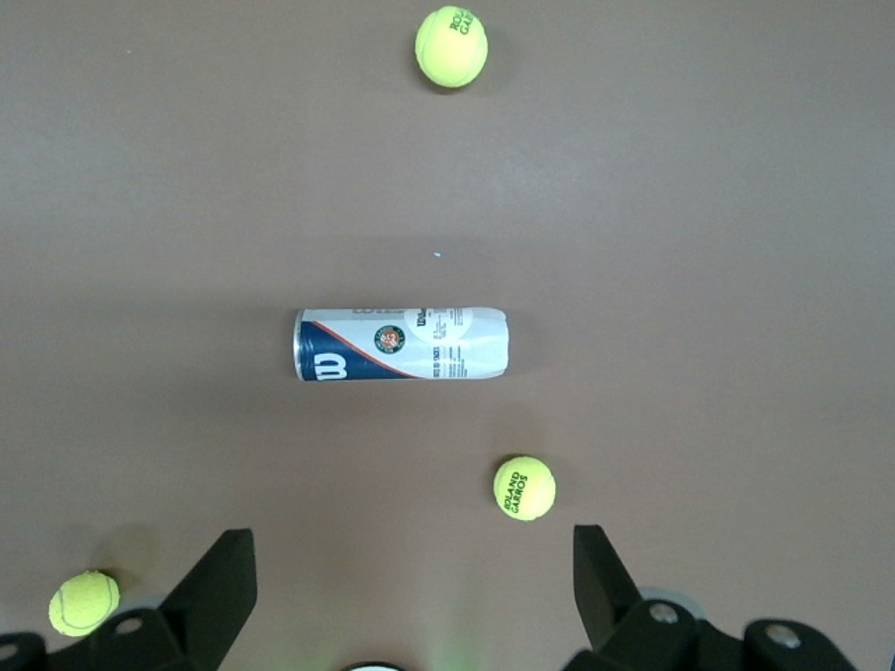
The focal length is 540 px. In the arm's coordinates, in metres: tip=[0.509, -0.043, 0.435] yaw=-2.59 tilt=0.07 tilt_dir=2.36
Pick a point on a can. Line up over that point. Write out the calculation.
Can: at (414, 343)
Going straight down, the gripper lands at: (429, 330)
Error right in the image ≈ -0.015 m
Error up in the image ≈ -0.012 m
Image right, in the arm's axes = (cos(yaw), sin(yaw)) = (cos(-2.59), sin(-2.59)) = (-0.852, -0.524)
Image up, in the arm's axes = (-sin(yaw), cos(yaw)) = (0.524, -0.852)
Move = error right × image right + error up × image up = -0.015 × (-0.852, -0.524) + (-0.012) × (0.524, -0.852) = (0.006, 0.018) m
Target = tip + move = (0.509, -0.043) + (0.006, 0.018) = (0.515, -0.025) m
Length of the move = √(0.006² + 0.018²) = 0.019 m
Lined up before the move (within 0.02 m)? 0.019 < 0.02, so yes
